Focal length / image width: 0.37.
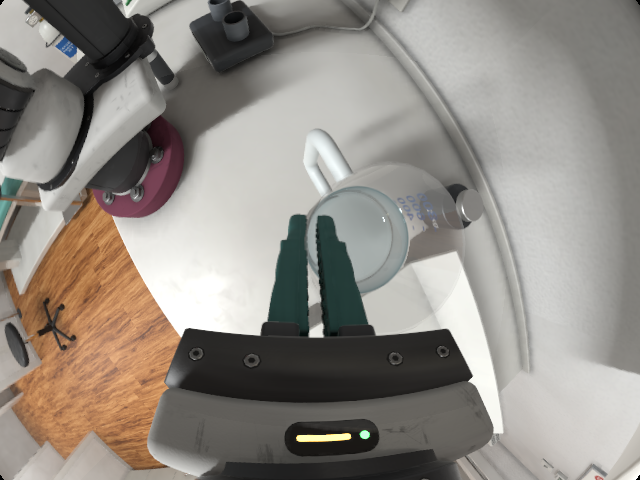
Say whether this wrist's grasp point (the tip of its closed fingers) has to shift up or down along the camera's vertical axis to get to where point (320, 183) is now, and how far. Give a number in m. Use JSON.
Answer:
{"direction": "up", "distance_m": 0.041}

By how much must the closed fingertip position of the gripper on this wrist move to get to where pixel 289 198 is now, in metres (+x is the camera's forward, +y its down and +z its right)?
(0.171, -0.050, -0.038)

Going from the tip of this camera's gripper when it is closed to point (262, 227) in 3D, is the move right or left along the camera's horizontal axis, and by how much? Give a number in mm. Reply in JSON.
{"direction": "left", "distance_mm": 76}

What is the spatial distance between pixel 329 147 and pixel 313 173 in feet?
0.258

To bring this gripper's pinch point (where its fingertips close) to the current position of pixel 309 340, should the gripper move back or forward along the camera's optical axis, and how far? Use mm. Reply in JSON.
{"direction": "back", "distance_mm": 107}

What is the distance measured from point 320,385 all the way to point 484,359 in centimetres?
37.1

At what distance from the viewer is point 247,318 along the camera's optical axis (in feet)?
1.121

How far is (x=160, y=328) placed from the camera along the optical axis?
117.0cm

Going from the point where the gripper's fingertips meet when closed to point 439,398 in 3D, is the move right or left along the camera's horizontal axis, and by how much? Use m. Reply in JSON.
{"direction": "right", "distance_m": 0.035}

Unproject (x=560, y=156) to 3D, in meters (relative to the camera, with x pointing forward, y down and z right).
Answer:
(0.185, -0.110, 0.316)

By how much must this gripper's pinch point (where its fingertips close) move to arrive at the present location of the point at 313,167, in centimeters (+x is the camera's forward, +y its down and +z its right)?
(3.9, -5.4, 0.0)

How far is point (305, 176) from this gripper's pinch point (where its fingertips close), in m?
0.191

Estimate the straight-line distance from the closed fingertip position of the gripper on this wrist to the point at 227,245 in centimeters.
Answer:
20.9

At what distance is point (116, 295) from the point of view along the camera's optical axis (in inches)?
44.00

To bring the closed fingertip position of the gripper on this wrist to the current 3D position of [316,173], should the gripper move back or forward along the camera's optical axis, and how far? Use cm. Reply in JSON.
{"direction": "forward", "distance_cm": 4.2}

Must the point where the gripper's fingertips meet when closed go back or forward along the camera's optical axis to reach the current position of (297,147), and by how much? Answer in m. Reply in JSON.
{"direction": "forward", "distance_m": 0.167}

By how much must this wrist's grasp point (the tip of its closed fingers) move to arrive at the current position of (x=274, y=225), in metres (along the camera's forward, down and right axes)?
(0.171, -0.011, -0.059)

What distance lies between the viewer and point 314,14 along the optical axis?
31.9 centimetres

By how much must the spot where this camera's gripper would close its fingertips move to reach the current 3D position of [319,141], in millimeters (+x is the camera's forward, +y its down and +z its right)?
(-34, -48, 6)
